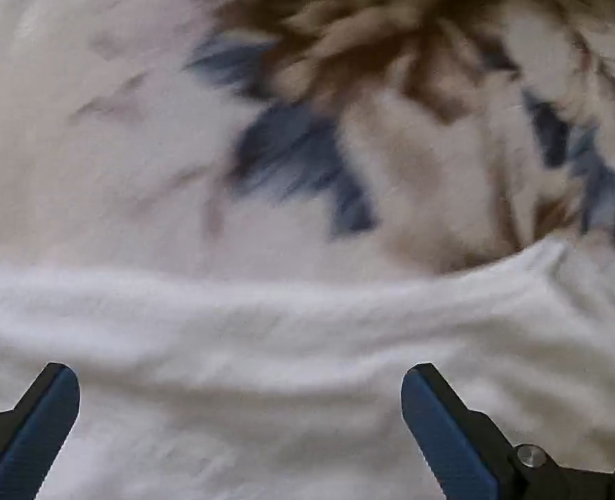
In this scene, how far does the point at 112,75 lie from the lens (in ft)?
0.592

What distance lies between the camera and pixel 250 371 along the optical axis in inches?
6.20

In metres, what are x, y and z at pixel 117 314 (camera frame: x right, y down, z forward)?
(-0.079, 0.027, 0.164)

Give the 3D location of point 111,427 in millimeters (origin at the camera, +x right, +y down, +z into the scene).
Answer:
(-80, 75, 153)

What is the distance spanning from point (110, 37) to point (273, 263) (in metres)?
0.145

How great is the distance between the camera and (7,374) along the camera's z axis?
0.154 m

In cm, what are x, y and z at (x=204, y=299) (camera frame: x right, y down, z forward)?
(-4.1, 2.0, 16.6)

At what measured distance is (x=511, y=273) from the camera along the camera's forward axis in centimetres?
16.2

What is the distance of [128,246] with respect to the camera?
17.2 cm

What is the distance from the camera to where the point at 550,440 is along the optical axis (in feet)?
0.484

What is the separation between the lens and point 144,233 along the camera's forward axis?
0.566 ft

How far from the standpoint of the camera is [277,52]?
0.179 m

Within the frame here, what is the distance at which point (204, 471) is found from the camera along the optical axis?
0.151m

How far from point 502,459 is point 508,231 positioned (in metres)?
0.116

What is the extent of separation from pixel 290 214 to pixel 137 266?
0.068 metres

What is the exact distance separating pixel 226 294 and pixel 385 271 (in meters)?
0.064

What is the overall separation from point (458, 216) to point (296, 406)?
0.101 m

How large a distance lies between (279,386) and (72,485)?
108mm
